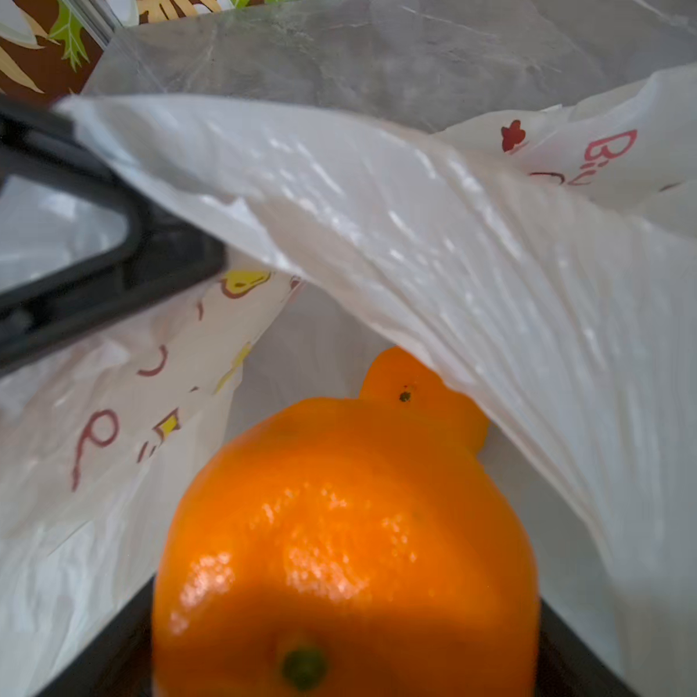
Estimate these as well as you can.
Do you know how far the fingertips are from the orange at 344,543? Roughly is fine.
Around 0.04 meters to the orange at 344,543.
